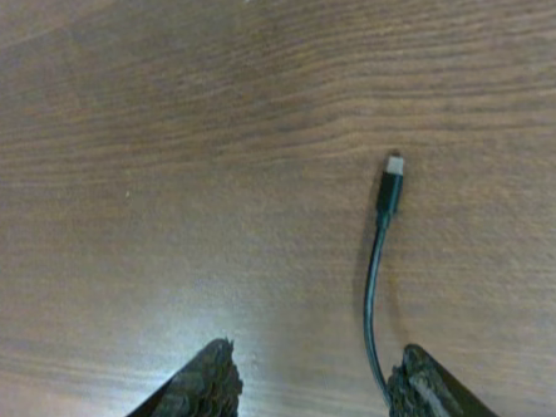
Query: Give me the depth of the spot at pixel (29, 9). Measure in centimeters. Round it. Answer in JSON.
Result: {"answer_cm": 30}
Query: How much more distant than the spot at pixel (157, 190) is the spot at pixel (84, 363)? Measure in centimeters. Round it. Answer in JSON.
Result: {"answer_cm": 7}
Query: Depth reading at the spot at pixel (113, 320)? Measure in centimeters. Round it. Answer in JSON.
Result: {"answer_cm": 31}
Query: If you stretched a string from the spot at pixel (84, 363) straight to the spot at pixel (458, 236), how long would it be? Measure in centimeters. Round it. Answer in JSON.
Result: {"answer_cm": 30}
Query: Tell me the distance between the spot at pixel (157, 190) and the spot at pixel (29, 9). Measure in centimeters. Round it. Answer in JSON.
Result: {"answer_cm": 17}
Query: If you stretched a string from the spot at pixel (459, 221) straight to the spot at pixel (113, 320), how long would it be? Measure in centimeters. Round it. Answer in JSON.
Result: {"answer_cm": 25}
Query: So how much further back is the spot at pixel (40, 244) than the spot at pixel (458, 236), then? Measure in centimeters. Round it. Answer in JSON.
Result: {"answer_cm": 17}
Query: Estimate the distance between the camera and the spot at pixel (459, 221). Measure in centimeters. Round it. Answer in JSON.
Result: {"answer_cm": 17}
